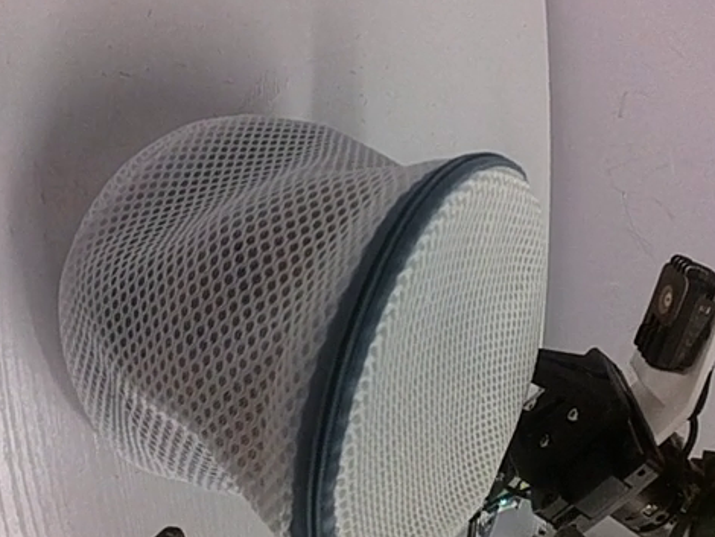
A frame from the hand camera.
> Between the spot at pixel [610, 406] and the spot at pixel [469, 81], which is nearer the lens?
The spot at pixel [610, 406].
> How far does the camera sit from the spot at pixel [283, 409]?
About 11.2 cm.
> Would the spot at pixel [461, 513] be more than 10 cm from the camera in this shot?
Yep.
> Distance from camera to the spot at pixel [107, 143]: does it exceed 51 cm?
Nope.
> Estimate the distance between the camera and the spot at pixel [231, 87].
About 26.2 cm.
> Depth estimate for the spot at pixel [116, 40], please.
About 20.4 cm.
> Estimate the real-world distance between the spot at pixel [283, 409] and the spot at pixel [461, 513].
About 11.1 cm.
